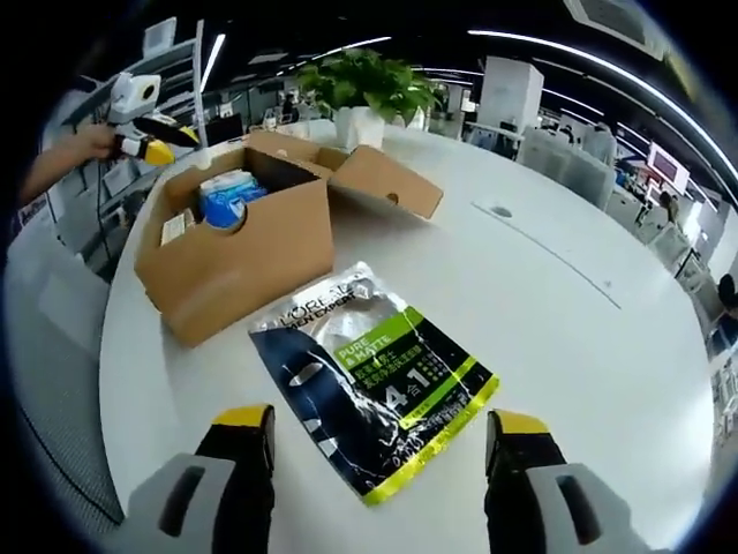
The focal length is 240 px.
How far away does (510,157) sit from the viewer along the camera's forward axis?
3259 mm

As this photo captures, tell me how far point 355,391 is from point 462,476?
0.087 m

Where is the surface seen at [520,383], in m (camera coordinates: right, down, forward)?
(0.105, 0.065, 0.152)

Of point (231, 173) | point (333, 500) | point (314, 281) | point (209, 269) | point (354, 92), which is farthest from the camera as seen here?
point (354, 92)

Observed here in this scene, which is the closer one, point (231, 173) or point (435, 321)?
point (435, 321)

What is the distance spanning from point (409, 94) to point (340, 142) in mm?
248

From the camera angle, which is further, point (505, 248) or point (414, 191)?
point (505, 248)

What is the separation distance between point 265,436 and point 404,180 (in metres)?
0.224

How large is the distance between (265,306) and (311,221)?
0.270 feet

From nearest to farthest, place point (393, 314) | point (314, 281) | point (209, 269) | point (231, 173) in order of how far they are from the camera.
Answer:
point (209, 269) < point (393, 314) < point (314, 281) < point (231, 173)

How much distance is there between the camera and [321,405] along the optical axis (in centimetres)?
13.7

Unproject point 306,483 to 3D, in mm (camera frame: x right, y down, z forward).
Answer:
(-42, 106, 104)

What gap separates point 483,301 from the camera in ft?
0.683

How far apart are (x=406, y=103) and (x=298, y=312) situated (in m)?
0.602

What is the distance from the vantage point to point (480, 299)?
8.26 inches

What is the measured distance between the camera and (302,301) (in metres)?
0.194

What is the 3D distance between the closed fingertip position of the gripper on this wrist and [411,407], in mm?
19

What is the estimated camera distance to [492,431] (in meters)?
0.083

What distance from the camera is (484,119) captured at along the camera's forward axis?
3.836 m

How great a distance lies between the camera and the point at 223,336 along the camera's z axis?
0.168 metres

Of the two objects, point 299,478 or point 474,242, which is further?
point 474,242

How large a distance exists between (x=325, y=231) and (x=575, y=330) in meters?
0.259

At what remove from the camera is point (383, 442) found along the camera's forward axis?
0.123 meters

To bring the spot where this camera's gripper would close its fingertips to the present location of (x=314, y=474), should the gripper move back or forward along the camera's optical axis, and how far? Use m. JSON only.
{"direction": "back", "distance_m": 0.019}

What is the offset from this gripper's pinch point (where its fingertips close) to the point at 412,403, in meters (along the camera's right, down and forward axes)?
(0.009, 0.011, 0.013)

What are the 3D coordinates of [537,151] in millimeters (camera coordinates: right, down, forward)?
(647, -596, 709)

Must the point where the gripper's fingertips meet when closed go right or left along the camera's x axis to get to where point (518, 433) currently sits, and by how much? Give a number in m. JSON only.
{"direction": "right", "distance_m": 0.043}
